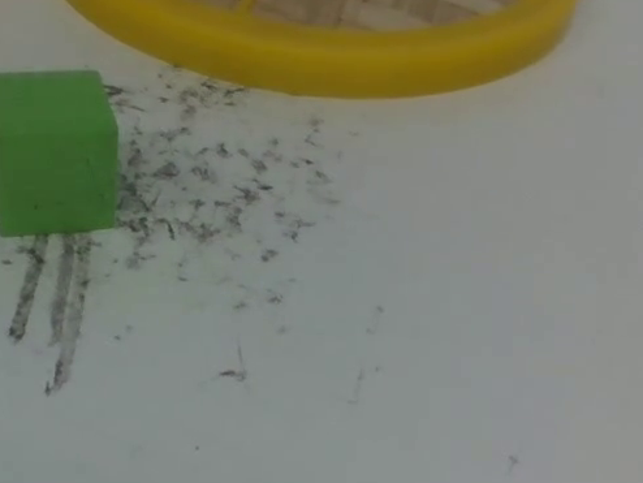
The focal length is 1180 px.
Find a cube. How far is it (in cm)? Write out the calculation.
Pixel: (48, 116)
Edges: (48, 72), (55, 234)
Size in the image = √((55 - 48)² + (234 - 72)²) = 162 px
True size ≈ 4.7 cm
Depth = focal length × true size / size in the image = 1180 × 4.7 / 162 = 34.2 cm
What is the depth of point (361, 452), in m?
0.292
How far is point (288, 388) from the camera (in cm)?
30.7
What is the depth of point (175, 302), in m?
0.329
